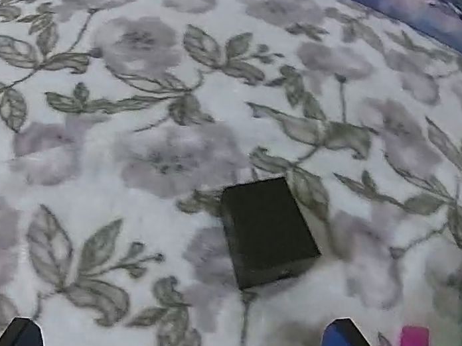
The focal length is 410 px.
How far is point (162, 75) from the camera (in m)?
0.280
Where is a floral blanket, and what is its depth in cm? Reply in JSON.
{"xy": [9, 119], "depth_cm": 25.8}
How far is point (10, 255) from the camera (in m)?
0.218
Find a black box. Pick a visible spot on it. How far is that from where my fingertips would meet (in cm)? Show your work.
Where the fingertips would meet: pixel (178, 321), depth: about 13.1 cm
Black box: pixel (267, 233), depth: about 20.5 cm
Ahead = object depth - fingertip depth = 20.5 - 13.1 = 7.4 cm
Right of the fingertips: about 4.5 cm
Down from the fingertips: about -2.5 cm
Straight-line distance = sqrt(ahead^2 + right^2 + down^2) = sqrt(7.4^2 + 4.5^2 + (-2.5)^2) = 9.0 cm
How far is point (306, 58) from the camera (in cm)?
29.7
